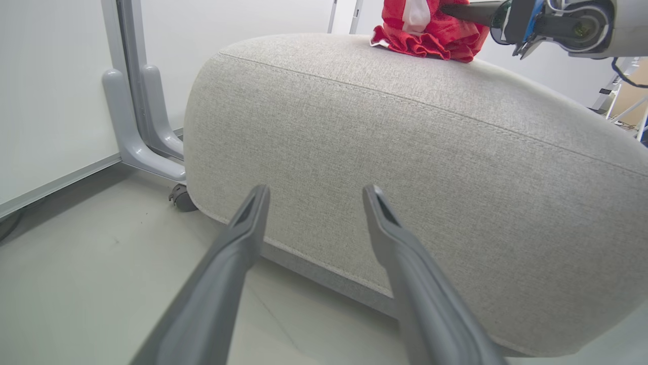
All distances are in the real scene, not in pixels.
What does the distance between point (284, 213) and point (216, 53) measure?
21.3cm

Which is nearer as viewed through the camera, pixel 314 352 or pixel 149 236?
pixel 314 352

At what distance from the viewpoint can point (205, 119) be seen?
0.955 ft

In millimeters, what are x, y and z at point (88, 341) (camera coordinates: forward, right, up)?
(290, -298, -211)

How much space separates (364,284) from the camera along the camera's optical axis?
0.304 metres

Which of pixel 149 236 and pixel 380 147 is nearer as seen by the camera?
pixel 380 147

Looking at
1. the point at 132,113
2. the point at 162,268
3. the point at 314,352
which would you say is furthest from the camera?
the point at 132,113

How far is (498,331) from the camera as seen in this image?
0.260 m

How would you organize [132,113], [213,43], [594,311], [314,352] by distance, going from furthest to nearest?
[213,43]
[132,113]
[314,352]
[594,311]

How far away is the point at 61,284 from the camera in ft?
1.108

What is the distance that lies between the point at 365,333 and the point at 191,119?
1.280 ft

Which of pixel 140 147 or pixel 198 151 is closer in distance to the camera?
pixel 198 151

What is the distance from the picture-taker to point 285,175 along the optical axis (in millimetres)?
272

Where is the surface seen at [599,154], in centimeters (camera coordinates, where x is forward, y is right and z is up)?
(19.8, 23.3, 1.8)

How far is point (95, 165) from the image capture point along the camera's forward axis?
458 millimetres

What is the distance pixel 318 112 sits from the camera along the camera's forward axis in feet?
0.792

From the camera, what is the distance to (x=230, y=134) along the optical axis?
0.914 feet

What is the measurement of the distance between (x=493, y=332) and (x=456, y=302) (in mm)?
299

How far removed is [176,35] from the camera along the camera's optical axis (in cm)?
52.9

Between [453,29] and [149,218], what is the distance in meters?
0.591

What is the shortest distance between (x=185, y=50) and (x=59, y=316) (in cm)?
54.3

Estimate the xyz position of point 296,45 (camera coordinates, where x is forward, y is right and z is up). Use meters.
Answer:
(0.289, -0.033, 0.153)

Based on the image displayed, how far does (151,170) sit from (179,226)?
0.441ft
